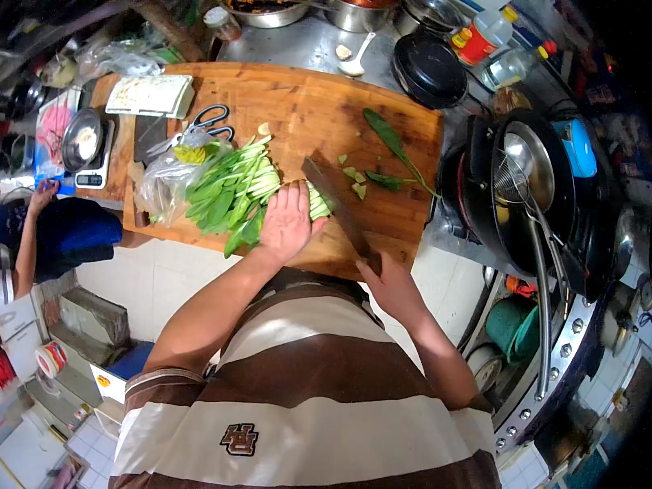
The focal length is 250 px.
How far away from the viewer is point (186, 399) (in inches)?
7.92

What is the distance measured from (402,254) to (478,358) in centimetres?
120.3

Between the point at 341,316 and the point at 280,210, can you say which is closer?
the point at 341,316

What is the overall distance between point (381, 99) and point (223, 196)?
0.367 m

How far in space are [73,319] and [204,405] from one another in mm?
1945

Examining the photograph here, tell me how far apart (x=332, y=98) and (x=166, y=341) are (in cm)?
51.0

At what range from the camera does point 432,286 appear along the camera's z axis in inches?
56.37

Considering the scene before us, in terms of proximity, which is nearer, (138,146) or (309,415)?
(309,415)

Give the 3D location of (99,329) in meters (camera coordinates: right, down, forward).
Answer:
(-1.520, 0.579, 1.106)

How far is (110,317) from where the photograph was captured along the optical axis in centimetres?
114.7

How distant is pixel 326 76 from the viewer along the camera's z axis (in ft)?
1.433

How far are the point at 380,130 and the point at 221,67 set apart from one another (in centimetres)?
36.1

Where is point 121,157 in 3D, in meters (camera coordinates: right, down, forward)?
(-0.463, -0.214, 0.410)

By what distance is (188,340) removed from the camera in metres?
0.261

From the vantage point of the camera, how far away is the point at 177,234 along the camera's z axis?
46.6 cm

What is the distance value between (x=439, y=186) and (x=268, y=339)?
1.498 ft

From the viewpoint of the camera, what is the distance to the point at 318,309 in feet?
1.118

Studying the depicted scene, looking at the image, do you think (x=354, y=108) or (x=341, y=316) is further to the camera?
(x=354, y=108)

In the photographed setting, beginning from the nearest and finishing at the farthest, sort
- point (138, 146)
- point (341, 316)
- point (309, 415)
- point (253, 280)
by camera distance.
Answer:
point (309, 415), point (341, 316), point (253, 280), point (138, 146)

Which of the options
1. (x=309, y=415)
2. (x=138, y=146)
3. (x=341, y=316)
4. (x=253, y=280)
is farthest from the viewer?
(x=138, y=146)

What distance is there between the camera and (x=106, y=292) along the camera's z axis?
126.0cm

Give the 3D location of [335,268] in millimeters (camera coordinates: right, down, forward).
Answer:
(19, 48, 510)

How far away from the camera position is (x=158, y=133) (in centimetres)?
40.8
